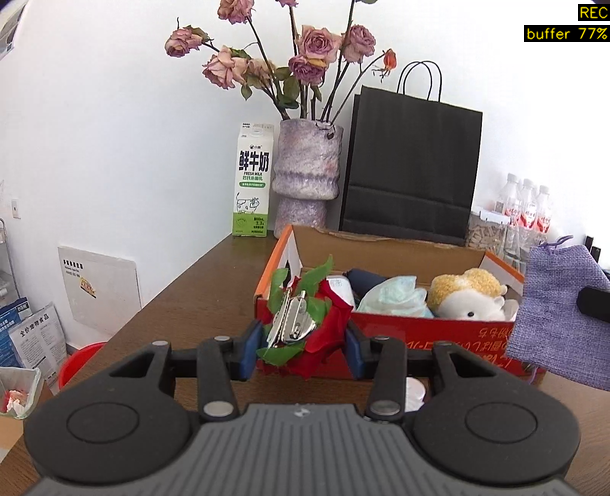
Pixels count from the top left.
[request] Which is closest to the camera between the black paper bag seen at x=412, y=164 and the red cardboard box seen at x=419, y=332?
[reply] the red cardboard box
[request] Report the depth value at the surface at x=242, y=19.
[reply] around 0.364 meters
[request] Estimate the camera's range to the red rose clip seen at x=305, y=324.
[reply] around 0.135 meters
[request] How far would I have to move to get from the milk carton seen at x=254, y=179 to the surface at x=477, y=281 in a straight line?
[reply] around 0.432 meters
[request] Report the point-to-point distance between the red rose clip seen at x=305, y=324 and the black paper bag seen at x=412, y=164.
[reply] around 0.455 meters
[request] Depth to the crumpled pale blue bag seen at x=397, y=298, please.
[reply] around 0.209 meters
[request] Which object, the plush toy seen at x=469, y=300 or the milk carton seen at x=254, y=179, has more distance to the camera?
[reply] the milk carton
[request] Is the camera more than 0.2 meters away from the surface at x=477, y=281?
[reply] yes
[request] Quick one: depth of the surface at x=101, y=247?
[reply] around 0.753 meters
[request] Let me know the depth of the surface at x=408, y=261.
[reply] around 0.413 meters
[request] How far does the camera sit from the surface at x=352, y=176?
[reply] around 0.503 meters
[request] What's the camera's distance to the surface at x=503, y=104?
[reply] around 0.498 meters
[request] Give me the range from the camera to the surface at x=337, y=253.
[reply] around 0.417 meters
